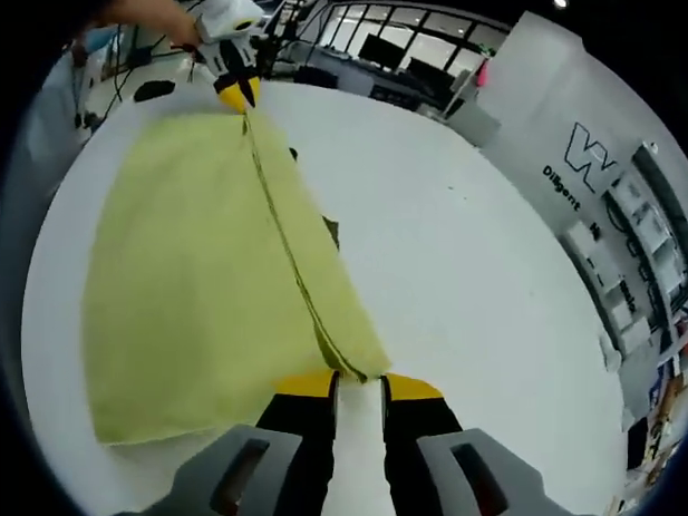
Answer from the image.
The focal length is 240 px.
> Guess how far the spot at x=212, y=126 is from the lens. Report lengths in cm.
23.4 centimetres
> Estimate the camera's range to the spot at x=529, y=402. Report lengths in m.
0.152 metres
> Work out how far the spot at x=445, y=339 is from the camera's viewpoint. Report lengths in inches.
6.7 inches
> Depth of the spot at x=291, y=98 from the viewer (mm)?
399 millimetres
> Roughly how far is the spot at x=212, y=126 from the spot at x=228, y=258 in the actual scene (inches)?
8.4 inches
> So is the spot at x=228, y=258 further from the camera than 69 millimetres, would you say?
Yes
